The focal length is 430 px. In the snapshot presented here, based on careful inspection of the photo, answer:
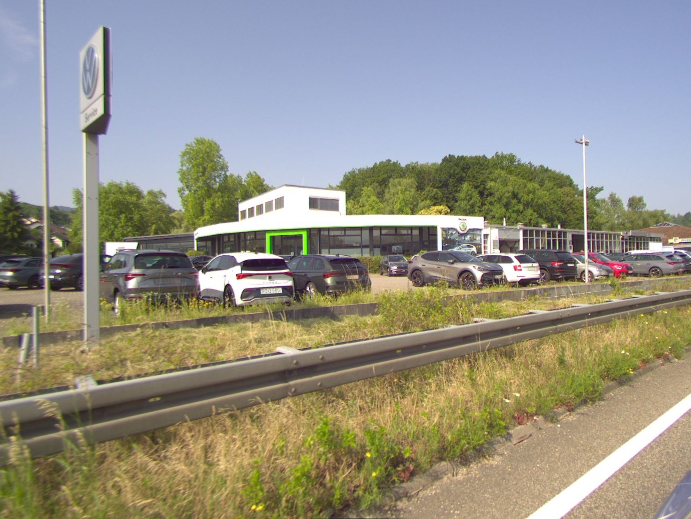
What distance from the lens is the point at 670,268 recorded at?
24.8 metres

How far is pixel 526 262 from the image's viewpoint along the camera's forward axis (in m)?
18.1

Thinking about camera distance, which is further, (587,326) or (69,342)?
(69,342)

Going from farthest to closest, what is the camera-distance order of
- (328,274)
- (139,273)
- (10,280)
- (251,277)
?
1. (10,280)
2. (328,274)
3. (251,277)
4. (139,273)

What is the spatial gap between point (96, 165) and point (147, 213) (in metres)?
63.5

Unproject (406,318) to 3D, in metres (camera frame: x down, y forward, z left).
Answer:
(1.45, 10.93, -1.57)

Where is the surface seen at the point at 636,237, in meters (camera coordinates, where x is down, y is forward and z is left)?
(-3.34, 66.19, -46.10)

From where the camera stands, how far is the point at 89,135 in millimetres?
7087

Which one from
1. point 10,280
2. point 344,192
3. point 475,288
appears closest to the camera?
point 475,288

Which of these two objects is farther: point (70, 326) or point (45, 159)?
point (45, 159)

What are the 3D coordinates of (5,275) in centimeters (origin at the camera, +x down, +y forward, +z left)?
(66, 1954, 1500)

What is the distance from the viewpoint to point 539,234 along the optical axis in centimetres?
5453

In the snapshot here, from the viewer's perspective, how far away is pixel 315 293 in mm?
10973

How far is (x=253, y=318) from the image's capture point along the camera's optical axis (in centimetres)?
936

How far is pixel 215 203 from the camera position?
67756 mm

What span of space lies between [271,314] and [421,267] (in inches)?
431

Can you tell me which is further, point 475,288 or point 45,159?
point 475,288

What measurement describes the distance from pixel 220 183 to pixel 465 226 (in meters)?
46.9

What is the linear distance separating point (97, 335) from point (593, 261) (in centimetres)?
2235

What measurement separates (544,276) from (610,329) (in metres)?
14.3

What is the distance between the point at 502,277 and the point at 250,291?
29.4 ft

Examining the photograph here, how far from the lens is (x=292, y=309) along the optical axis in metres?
9.91

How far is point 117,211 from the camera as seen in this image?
61.8 metres
